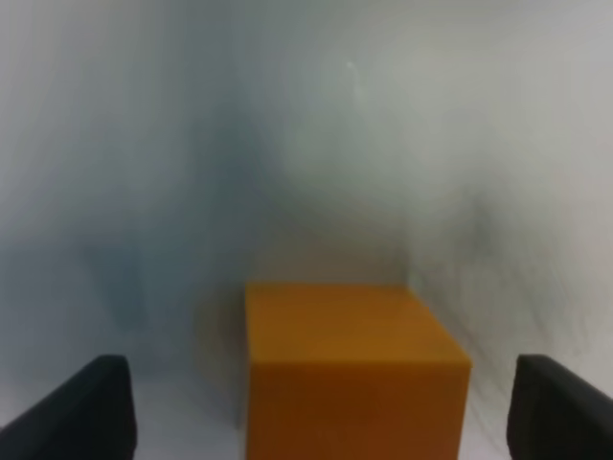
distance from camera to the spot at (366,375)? Roughly 10.2 centimetres
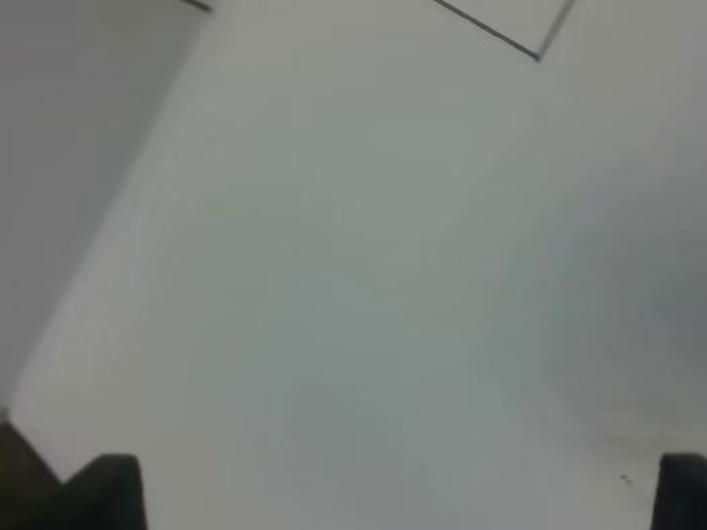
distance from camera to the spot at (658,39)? Roughly 42.3 centimetres
